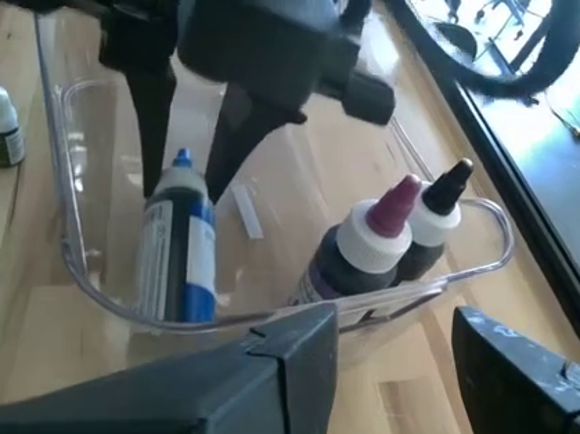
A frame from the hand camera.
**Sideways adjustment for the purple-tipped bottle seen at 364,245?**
0.3 inches to the left.

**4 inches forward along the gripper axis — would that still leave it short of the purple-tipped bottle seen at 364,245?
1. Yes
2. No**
2

